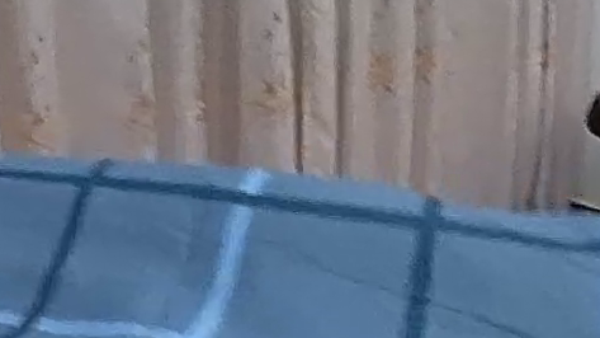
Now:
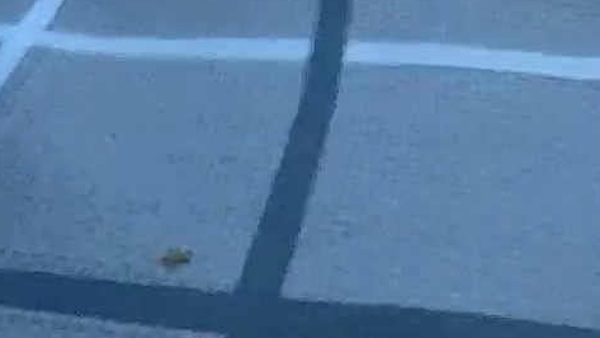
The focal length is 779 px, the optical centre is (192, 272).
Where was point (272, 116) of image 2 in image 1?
out of view
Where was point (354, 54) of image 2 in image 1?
out of view
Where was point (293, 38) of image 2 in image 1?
out of view
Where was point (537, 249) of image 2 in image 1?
out of view
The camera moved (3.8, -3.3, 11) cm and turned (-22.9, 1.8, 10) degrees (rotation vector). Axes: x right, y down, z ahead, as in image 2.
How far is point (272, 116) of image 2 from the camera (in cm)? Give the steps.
Match in image 1: out of view, so can't triangulate
Depth ≈ 21.3 cm
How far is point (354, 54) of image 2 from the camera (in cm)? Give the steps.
Match in image 1: out of view, so can't triangulate
Depth ≈ 22.6 cm
